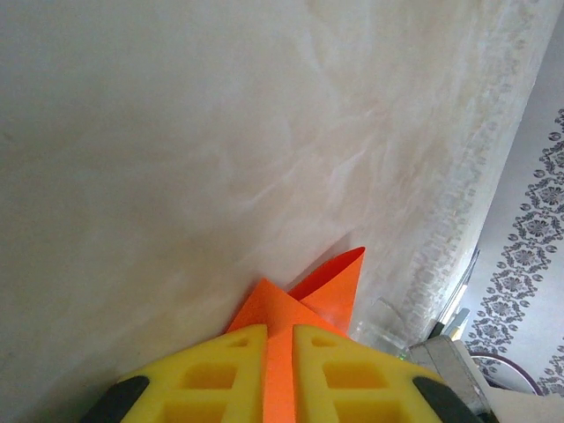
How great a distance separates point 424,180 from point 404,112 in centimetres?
6.6

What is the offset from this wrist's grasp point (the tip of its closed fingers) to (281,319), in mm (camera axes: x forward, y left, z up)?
(2, -1, 5)

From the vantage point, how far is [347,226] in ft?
0.41

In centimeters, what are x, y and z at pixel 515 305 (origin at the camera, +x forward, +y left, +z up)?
(63.4, -44.3, -16.8)

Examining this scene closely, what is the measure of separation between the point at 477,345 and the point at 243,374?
0.81 metres

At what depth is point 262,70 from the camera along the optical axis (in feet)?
0.22

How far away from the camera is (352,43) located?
0.286ft

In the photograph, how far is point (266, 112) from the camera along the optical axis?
0.07 meters

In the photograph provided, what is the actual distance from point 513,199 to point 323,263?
0.59 meters

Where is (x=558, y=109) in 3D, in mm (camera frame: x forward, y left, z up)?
(496, -408, 152)

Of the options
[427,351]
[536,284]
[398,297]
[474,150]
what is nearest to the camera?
[427,351]

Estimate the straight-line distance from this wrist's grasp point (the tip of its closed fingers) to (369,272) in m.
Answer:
0.08

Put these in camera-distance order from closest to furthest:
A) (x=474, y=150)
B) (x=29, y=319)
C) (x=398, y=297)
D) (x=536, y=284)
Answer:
(x=29, y=319) → (x=398, y=297) → (x=474, y=150) → (x=536, y=284)

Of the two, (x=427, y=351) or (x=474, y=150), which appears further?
(x=474, y=150)

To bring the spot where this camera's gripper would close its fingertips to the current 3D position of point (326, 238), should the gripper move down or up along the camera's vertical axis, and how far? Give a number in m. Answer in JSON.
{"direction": "up", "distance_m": 0.026}

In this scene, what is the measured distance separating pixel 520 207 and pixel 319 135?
0.62 m

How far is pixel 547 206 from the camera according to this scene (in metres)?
0.54

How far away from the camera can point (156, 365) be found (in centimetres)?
6.9

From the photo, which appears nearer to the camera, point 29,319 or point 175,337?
point 29,319

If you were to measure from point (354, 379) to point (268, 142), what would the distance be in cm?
5.4

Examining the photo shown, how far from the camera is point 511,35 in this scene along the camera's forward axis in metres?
0.24

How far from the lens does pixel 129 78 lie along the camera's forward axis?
48 millimetres

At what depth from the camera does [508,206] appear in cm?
57.8

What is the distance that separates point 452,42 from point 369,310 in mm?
133

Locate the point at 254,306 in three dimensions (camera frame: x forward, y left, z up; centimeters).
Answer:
(8.9, 0.6, -2.3)

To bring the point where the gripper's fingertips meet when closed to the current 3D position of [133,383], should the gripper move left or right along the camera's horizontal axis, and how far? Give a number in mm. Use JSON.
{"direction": "left", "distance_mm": 27}
